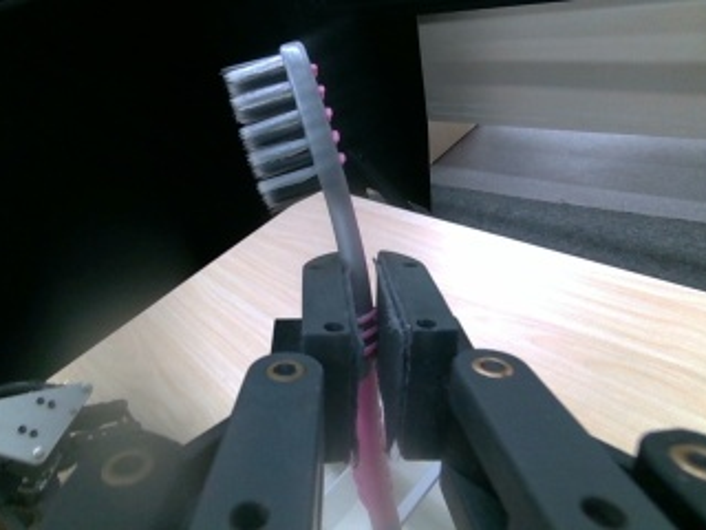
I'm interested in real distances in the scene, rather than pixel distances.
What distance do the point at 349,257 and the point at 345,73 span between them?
1.28 meters

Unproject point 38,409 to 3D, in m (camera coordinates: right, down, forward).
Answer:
(-0.200, 0.092, 0.288)

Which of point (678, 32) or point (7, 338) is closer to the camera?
point (7, 338)

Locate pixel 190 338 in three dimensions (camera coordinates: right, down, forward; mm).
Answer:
(-177, 80, 511)

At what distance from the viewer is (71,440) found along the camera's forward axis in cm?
33.8

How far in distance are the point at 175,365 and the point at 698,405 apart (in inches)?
17.24

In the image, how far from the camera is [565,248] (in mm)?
1490

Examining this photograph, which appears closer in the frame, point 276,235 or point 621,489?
point 621,489

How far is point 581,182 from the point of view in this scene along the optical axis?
5.648 ft

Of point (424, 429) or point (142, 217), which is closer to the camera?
point (424, 429)

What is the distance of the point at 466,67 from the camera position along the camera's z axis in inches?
62.52

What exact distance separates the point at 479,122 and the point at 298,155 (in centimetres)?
171.1

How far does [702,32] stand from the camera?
116.4 centimetres

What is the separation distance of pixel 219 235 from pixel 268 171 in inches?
52.21

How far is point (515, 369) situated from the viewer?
0.233 feet

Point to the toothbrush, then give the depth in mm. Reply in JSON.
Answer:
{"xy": [325, 179], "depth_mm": 92}

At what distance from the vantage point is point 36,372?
113.6 centimetres

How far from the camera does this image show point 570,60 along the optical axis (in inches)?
54.19
